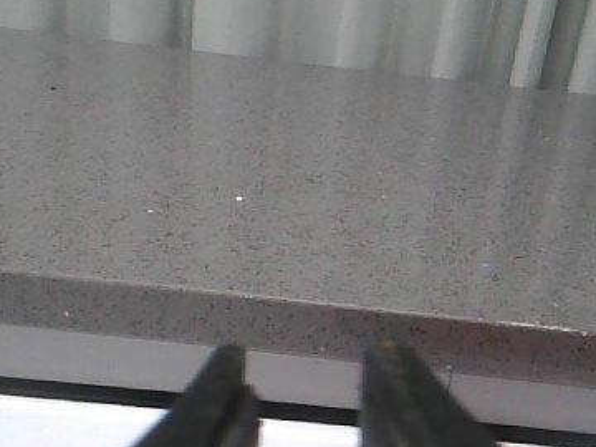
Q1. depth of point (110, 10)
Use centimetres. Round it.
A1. Roughly 113 centimetres

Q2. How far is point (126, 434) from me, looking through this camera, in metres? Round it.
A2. Roughly 0.55 metres

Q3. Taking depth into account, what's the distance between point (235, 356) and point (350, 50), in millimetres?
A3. Roughly 1052 millimetres

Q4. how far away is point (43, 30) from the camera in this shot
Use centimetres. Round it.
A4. Roughly 116 centimetres

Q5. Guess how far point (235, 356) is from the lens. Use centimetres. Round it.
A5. Roughly 11 centimetres

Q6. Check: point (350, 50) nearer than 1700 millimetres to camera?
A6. Yes

